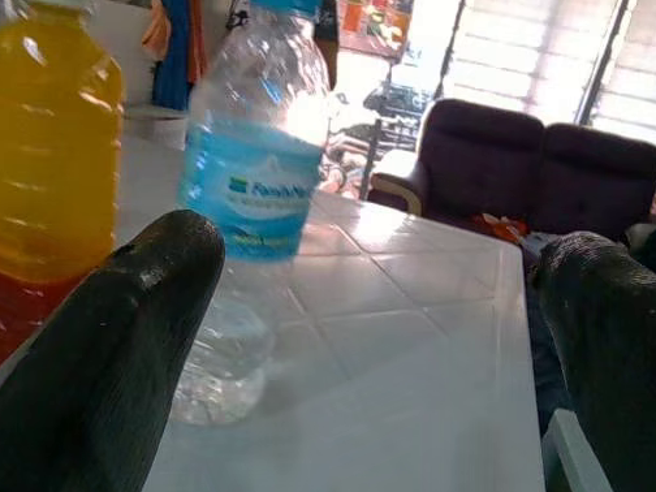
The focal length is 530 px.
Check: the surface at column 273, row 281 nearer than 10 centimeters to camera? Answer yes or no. no
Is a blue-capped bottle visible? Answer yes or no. yes
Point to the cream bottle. not in frame
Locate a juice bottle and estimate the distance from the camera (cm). column 37, row 155, 21.3 centimeters
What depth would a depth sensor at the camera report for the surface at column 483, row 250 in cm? ~66.7 centimeters
